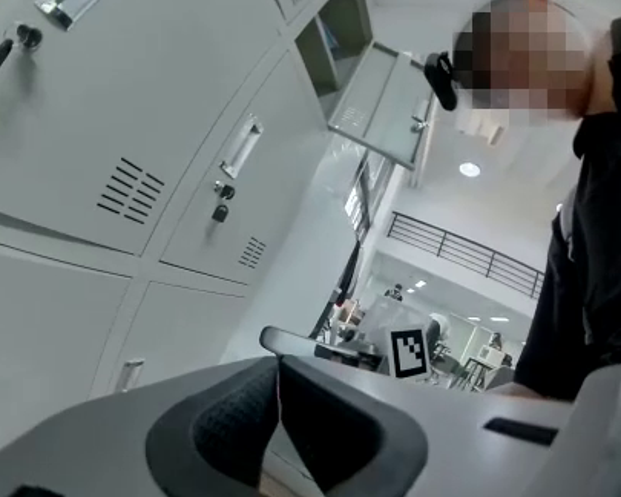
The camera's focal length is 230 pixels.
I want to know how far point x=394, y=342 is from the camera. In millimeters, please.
239 mm

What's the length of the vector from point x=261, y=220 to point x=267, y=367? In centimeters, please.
40.6 cm

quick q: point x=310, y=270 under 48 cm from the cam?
no

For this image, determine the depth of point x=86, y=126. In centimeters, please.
14.5 cm

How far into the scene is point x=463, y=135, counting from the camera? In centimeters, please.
455.6 cm

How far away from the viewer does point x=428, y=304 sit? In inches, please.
253.2 in

